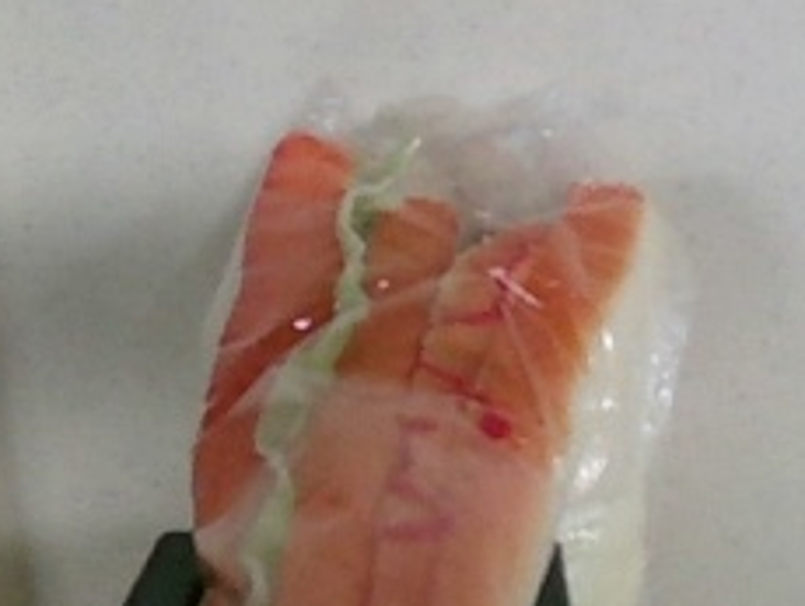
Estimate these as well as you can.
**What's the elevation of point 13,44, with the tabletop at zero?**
0.0 inches.

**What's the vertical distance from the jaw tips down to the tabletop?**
1.8 inches.

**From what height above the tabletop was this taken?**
8.0 inches.

